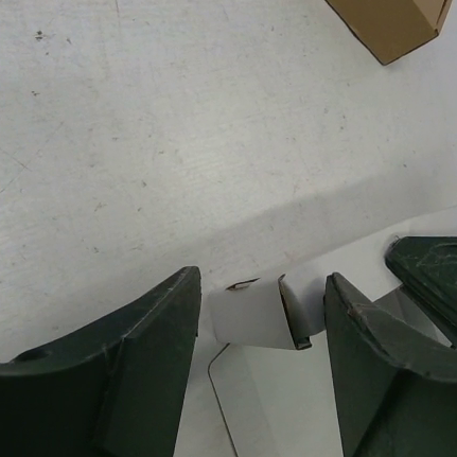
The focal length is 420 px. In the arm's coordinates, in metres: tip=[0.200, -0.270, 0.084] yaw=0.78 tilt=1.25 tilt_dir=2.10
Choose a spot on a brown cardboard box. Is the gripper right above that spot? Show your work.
Brown cardboard box: at (393, 10)
Spot straight below the gripper: (178, 297)
Gap right in the picture ≈ 0.128 m
Gap up in the picture ≈ 0.214 m
Picture right, in the arm's axes = (cos(yaw), sin(yaw)) = (cos(0.78), sin(0.78)) = (0.711, 0.703)
Picture up, in the arm's axes = (-sin(yaw), cos(yaw)) = (-0.703, 0.711)
Move = gap right × picture right + gap up × picture up = 0.128 × (0.711, 0.703) + 0.214 × (-0.703, 0.711) = (-0.059, 0.242) m
Goal = tip + move = (0.200, -0.270) + (-0.059, 0.242) = (0.141, -0.028) m
Length of the move = √((-0.059)² + 0.242²) = 0.249 m
Lined up (within 0.02 m)? 0.249 ≥ 0.02, so no
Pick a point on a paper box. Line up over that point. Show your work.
Paper box: at (273, 309)
Spot straight below the gripper: (178, 297)
Gap right in the picture ≈ 0.010 m
Gap up in the picture ≈ -0.010 m
Picture right, in the arm's axes = (cos(yaw), sin(yaw)) = (cos(0.78), sin(0.78)) = (0.711, 0.703)
Picture up, in the arm's axes = (-sin(yaw), cos(yaw)) = (-0.703, 0.711)
Move = gap right × picture right + gap up × picture up = 0.010 × (0.711, 0.703) + (-0.010) × (-0.703, 0.711) = (0.014, 0.000) m
Goal = tip + move = (0.200, -0.270) + (0.014, 0.000) = (0.214, -0.270) m
Length of the move = √(0.014² + 0.000²) = 0.014 m
Lined up to begin with (within 0.02 m)? 0.014 < 0.02, so yes
